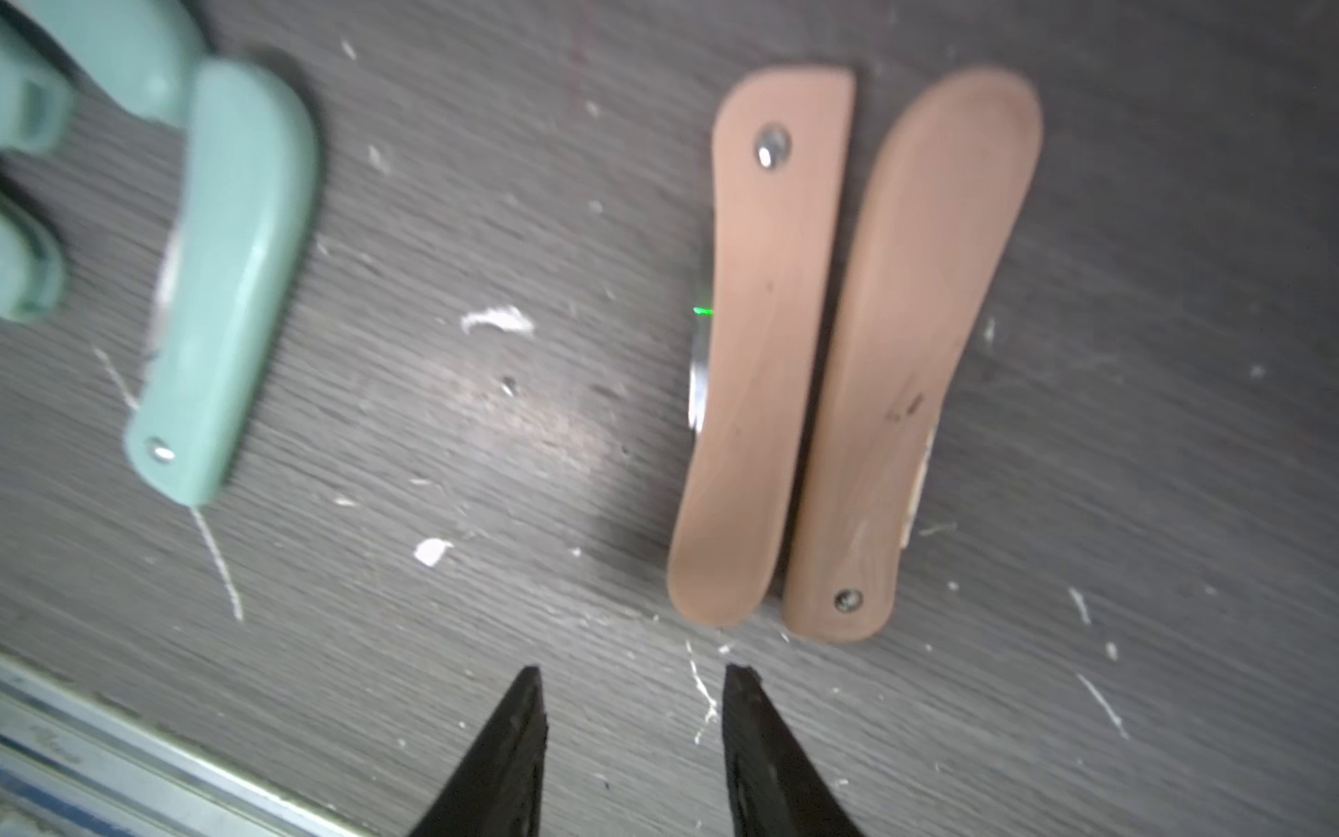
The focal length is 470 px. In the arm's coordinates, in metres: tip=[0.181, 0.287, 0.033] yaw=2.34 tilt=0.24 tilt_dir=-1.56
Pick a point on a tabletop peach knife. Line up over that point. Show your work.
Tabletop peach knife: pixel (955, 164)
Where the gripper would land: (666, 613)
Gap right in the image: about 0.045 m
Gap up in the image: about 0.091 m
Image right, in the arm's axes = (cos(yaw), sin(yaw)) = (cos(2.34), sin(2.34)) = (-0.696, 0.718)
Image up, in the arm's axes = (-sin(yaw), cos(yaw)) = (-0.718, -0.696)
Move = gap right * image right + gap up * image up = 0.045 * (-0.696, 0.718) + 0.091 * (-0.718, -0.696) = (-0.097, -0.031) m
Goal = tip + move = (0.181, 0.287) + (-0.097, -0.031) = (0.084, 0.256) m
Distance to move = sqrt((-0.097)^2 + (-0.031)^2) = 0.102 m
Already lined up (within 0.02 m)? 0.102 >= 0.02, so no
